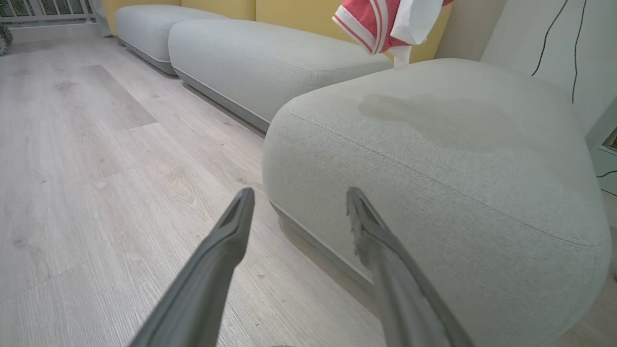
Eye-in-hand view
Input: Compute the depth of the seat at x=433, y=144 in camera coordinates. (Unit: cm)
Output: The seat at x=433, y=144 sits about 36.3 centimeters away.
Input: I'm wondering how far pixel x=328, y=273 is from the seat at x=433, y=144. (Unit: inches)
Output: Just about 14.8 inches.
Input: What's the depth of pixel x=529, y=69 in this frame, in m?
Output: It's roughly 1.066 meters from the lens.
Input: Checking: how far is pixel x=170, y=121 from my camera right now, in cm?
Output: Looks like 108.3 centimeters.
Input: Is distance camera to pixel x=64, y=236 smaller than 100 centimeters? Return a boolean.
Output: True
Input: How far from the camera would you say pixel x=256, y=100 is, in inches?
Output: Close to 36.1 inches.
